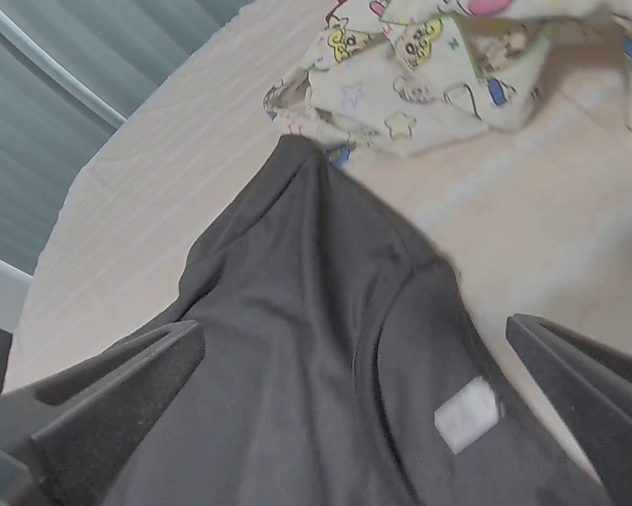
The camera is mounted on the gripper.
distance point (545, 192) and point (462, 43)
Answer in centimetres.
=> 10.6 cm or so.
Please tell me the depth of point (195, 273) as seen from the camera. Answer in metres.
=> I'd say 0.305 m.
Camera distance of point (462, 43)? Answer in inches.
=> About 6.5 in.
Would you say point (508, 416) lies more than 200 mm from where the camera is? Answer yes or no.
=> no
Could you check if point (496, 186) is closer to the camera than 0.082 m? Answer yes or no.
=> no
